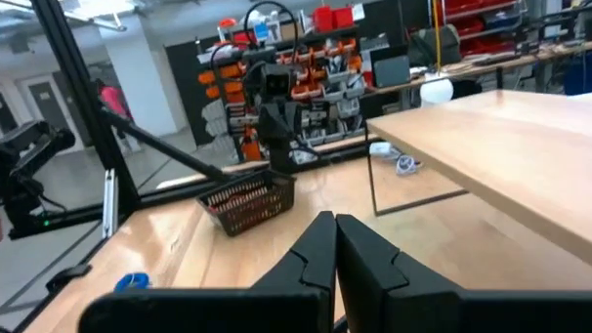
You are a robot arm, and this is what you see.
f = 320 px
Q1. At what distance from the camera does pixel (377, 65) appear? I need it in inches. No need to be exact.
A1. The depth of pixel (377, 65) is 81 inches.

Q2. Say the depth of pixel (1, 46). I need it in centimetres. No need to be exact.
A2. The camera is separated from pixel (1, 46) by 368 centimetres.

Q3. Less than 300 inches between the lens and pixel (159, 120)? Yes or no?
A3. yes

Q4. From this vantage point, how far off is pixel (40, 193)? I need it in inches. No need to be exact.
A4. In this image, the depth of pixel (40, 193) is roughly 29 inches.

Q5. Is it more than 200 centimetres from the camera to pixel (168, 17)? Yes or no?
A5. yes

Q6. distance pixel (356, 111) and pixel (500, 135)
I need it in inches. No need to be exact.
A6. The direct distance between pixel (356, 111) and pixel (500, 135) works out to 79 inches.

